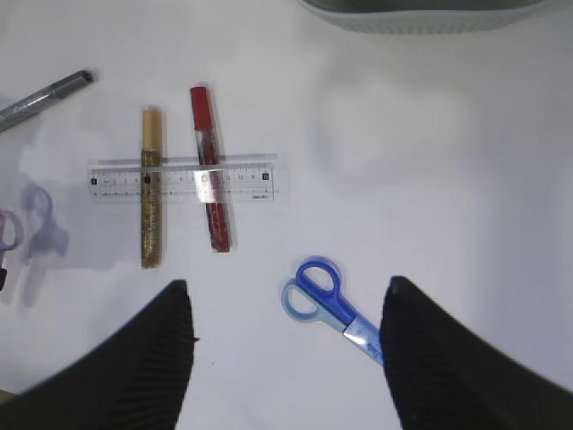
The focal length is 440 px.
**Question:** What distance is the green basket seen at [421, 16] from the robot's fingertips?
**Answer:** about 157 millimetres

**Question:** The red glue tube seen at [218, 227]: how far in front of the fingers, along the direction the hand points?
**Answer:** about 208 millimetres

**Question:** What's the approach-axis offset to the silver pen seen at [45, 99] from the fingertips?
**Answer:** about 285 millimetres

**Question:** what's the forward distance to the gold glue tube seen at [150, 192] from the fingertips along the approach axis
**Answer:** about 233 millimetres

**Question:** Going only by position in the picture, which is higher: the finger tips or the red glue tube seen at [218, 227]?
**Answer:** the red glue tube seen at [218, 227]

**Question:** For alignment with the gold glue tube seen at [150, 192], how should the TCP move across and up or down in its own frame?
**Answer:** 105 millimetres to the left, 71 millimetres down

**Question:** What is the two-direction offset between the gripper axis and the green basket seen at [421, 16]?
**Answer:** 68 millimetres to the right, 65 millimetres up

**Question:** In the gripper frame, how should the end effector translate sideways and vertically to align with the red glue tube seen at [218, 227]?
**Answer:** 49 millimetres to the left, 91 millimetres down

